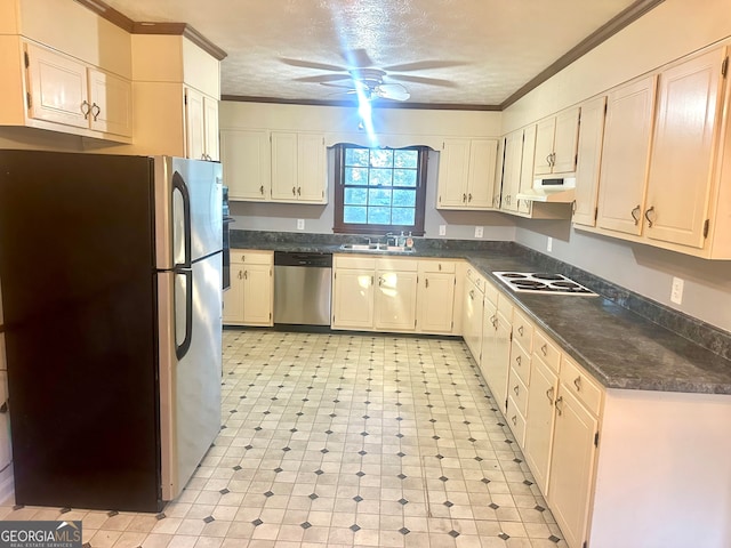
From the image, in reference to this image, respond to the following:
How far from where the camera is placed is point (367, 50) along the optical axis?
10.9 ft

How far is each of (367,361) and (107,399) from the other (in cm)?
256

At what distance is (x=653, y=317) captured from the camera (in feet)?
8.60

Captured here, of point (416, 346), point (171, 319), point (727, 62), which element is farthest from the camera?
point (416, 346)

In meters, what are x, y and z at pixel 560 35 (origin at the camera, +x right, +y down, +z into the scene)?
(1.13, -1.38, 2.91)

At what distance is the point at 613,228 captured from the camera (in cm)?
260

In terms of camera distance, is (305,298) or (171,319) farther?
(305,298)

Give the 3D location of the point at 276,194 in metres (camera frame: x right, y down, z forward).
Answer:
(-0.93, -0.83, 5.28)

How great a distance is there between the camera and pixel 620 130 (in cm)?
253

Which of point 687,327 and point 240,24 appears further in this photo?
point 240,24

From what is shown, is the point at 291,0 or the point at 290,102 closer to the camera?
the point at 291,0

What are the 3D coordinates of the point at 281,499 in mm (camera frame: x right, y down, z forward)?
(-419, 1127, 2518)

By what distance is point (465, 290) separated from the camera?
16.5 ft

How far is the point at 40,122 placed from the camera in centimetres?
228

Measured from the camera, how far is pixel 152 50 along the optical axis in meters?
3.03

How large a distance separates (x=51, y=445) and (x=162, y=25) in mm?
2359

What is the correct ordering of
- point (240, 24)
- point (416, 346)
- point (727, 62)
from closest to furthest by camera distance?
point (727, 62)
point (240, 24)
point (416, 346)

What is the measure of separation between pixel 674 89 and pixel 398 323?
3526 mm

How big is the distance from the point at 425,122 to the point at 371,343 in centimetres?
234

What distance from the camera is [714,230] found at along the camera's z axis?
1.84 metres

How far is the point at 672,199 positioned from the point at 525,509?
1.60 meters

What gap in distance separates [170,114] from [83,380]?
1.65m

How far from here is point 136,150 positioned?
314cm
